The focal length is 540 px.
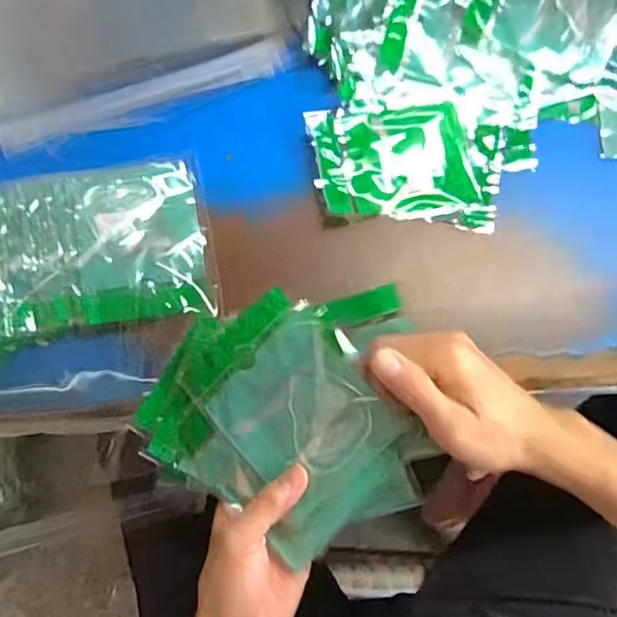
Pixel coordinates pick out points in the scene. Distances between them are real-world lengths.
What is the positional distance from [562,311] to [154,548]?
392 millimetres

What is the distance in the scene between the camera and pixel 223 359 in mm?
388

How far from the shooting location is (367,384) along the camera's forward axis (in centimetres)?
36.3

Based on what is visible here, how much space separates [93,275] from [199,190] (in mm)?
119

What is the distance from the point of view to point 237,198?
476 millimetres

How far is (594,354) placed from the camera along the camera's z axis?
422mm

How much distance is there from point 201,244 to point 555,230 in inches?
11.60

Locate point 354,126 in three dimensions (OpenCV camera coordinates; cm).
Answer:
(4.1, -16.4, 48.4)

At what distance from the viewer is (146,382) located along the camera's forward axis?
16.62 inches

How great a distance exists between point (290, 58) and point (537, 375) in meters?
0.370

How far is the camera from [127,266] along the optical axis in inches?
17.32

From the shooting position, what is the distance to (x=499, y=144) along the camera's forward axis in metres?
0.482

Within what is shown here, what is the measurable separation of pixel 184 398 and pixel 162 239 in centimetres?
14.0

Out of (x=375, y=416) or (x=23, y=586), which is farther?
(x=23, y=586)

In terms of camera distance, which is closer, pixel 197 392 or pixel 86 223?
pixel 197 392

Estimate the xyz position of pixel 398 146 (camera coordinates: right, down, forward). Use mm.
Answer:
(80, -145, 482)

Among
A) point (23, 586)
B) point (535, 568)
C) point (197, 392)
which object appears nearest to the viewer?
point (197, 392)

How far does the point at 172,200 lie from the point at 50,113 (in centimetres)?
17.6

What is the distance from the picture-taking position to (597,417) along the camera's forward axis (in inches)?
27.82

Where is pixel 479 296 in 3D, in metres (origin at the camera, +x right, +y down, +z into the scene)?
(0.138, -0.010, 0.445)

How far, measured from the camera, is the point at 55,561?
106.9 cm

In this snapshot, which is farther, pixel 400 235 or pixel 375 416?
pixel 400 235

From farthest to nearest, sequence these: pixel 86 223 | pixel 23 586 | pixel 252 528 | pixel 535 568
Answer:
pixel 23 586, pixel 535 568, pixel 86 223, pixel 252 528
